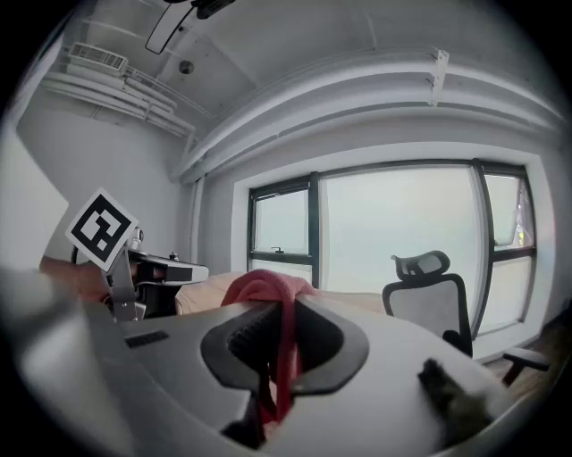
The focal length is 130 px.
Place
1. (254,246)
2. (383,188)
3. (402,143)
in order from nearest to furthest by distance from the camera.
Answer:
(402,143)
(383,188)
(254,246)

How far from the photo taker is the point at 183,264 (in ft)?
0.483

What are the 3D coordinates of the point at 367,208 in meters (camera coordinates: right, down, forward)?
(0.729, -0.191, 1.134)

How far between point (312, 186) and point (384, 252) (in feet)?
3.041

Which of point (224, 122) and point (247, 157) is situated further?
point (247, 157)

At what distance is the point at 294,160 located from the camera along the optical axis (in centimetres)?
115.8

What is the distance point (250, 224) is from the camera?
1.778 metres

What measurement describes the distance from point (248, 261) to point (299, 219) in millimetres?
900

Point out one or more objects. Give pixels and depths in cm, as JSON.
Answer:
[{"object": "cloth", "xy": [269, 294], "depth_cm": 9.5}]

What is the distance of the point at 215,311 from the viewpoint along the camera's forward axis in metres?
0.068

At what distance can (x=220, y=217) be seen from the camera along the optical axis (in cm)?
169.1

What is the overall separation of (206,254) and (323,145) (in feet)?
6.830

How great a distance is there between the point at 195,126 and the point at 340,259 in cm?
276.3

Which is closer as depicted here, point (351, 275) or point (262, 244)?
point (351, 275)

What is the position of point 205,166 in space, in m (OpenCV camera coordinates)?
(-1.074, -0.802, 1.468)

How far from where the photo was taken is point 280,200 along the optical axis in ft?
5.359

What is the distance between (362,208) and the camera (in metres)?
1.159

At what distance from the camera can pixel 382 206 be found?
1064 mm
